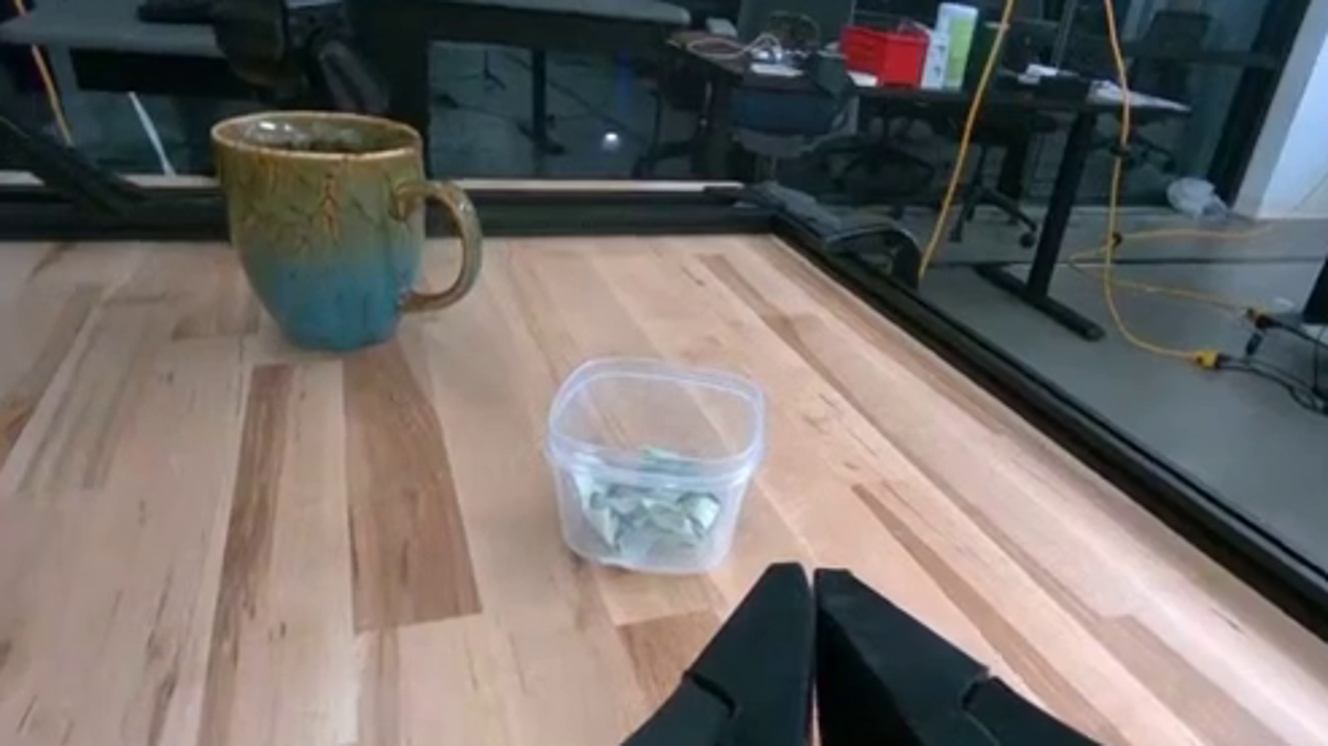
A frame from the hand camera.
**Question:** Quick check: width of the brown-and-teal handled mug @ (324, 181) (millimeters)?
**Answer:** Roughly 121 mm

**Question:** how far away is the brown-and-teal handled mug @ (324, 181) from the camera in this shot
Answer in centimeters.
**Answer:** Roughly 41.8 cm

